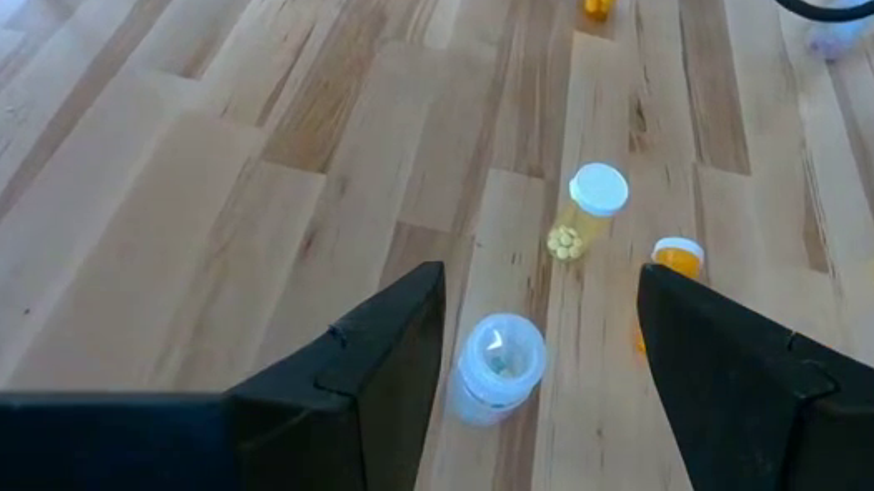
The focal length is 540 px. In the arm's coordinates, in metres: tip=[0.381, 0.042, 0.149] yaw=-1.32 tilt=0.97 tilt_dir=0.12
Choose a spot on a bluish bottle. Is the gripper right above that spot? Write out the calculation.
Bluish bottle: pixel (500, 355)
Spot straight below the gripper: (458, 443)
Offset right in the picture ~ 0.009 m
Offset up in the picture ~ 0.023 m
Picture right, in the arm's axes = (cos(yaw), sin(yaw)) = (cos(-1.32), sin(-1.32)) = (0.248, -0.969)
Picture up, in the arm's axes = (-sin(yaw), cos(yaw)) = (0.969, 0.248)
Move = offset right * picture right + offset up * picture up = 0.009 * (0.248, -0.969) + 0.023 * (0.969, 0.248) = (0.025, -0.003) m
Goal = tip + move = (0.381, 0.042) + (0.025, -0.003) = (0.406, 0.039) m
Length of the move = sqrt(0.025**2 + (-0.003)**2) = 0.025 m
Lined up (within 0.02 m)? 0.025 >= 0.02, so no
